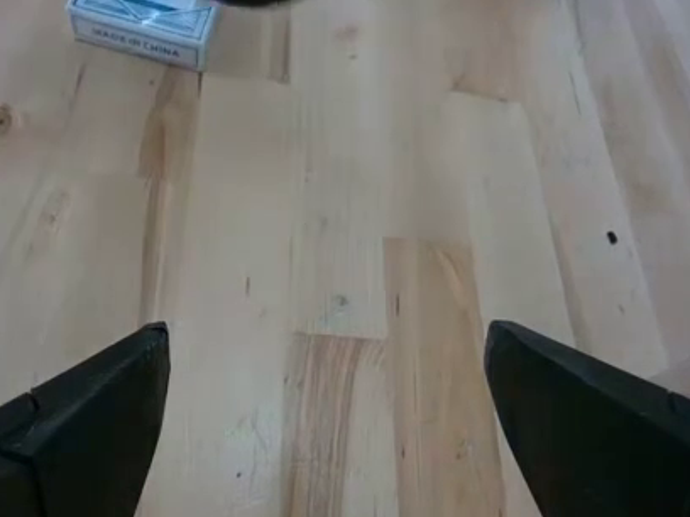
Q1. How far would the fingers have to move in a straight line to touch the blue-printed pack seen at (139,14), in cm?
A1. The blue-printed pack seen at (139,14) is 20.6 centimeters away.

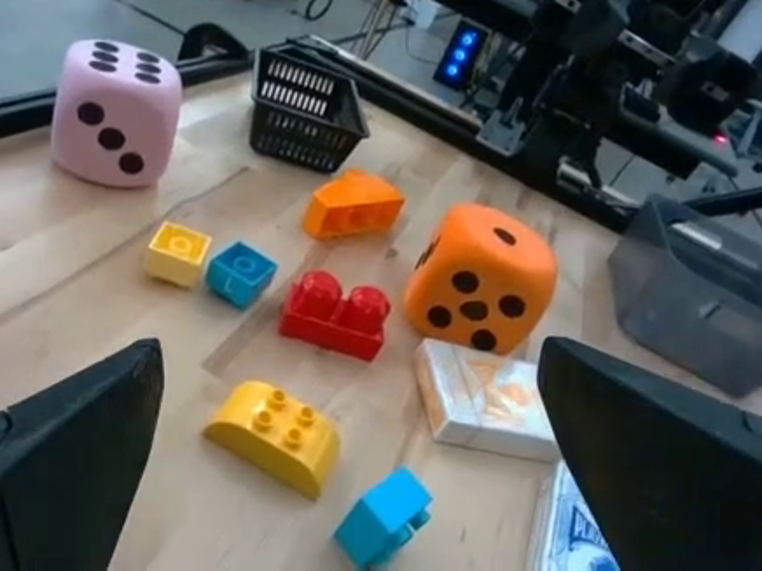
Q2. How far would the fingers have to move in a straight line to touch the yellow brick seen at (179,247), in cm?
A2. The yellow brick seen at (179,247) is 25.6 centimeters away.

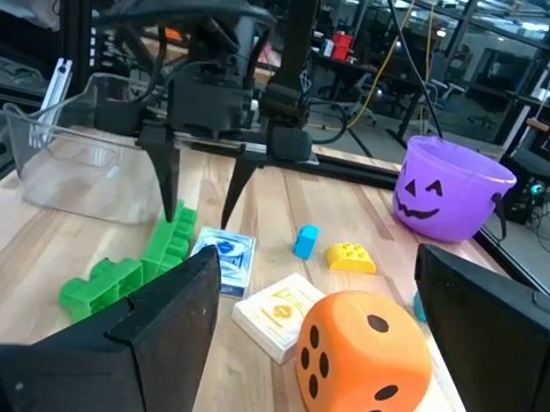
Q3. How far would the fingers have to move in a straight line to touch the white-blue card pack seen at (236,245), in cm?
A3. The white-blue card pack seen at (236,245) is 32.7 centimeters away.

